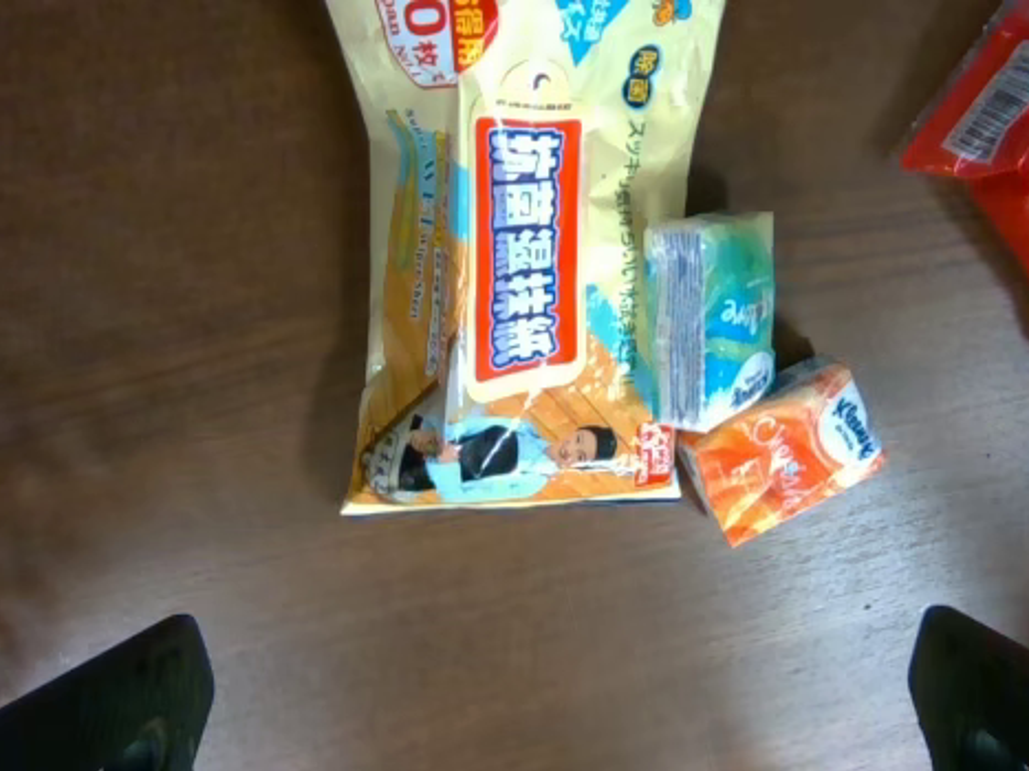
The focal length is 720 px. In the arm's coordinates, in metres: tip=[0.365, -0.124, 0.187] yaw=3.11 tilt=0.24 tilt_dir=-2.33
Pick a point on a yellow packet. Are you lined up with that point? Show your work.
Yellow packet: at (532, 98)
Going straight down, the gripper lands at: (491, 372)
Error right in the picture ≈ 0.013 m
Error up in the picture ≈ 0.085 m
Picture right, in the arm's axes = (cos(yaw), sin(yaw)) = (cos(3.11), sin(3.11)) = (-1.000, 0.032)
Picture up, in the arm's axes = (-sin(yaw), cos(yaw)) = (-0.032, -1.000)
Move = error right × picture right + error up × picture up = 0.013 × (-1.000, 0.032) + 0.085 × (-0.032, -1.000) = (-0.016, -0.085) m
Target = tip + move = (0.365, -0.124) + (-0.016, -0.085) = (0.349, -0.209) m
Length of the move = √((-0.016)² + (-0.085)²) = 0.086 m
Lined up (within 0.02 m)? 0.086 ≥ 0.02, so no
